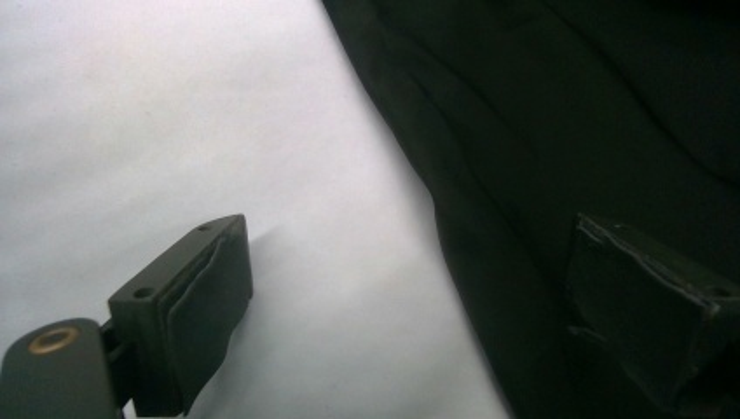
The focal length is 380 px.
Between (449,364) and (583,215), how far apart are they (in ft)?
0.169

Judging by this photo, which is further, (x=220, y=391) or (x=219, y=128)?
(x=219, y=128)

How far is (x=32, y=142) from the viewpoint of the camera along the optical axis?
0.109 metres

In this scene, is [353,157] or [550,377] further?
[353,157]

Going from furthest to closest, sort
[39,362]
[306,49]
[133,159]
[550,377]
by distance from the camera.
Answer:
[306,49]
[133,159]
[550,377]
[39,362]

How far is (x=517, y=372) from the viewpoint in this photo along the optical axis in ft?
0.295

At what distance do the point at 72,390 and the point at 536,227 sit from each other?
0.100 meters

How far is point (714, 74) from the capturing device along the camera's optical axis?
13.5cm

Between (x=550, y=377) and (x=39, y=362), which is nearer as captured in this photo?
(x=39, y=362)

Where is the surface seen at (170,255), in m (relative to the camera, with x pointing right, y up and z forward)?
(-0.037, -0.009, 0.070)

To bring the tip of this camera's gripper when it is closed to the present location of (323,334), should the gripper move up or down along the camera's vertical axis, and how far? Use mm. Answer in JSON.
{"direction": "down", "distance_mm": 26}

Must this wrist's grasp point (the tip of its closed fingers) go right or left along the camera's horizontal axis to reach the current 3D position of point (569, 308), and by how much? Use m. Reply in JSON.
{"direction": "right", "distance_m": 0.041}

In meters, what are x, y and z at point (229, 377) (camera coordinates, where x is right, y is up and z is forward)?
(-0.035, -0.042, 0.095)

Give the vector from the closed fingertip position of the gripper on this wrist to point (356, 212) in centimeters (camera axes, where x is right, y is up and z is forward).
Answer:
(-1.4, 0.7, 0.1)

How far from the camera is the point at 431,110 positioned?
112 mm

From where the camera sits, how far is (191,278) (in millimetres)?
66

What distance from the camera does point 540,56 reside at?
0.130 meters

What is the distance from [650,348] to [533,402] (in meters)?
0.031

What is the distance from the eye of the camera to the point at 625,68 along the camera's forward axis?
0.431 feet

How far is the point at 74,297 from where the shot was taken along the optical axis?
96mm

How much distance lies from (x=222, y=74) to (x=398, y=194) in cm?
7.1

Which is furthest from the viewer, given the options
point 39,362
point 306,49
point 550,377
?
point 306,49

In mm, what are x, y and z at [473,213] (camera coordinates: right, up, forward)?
(27, -1, 101)

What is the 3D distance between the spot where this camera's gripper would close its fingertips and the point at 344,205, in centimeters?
1.9

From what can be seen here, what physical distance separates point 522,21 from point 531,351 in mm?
113

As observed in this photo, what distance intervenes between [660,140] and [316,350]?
0.124 metres

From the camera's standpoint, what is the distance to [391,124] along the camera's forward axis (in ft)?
0.372
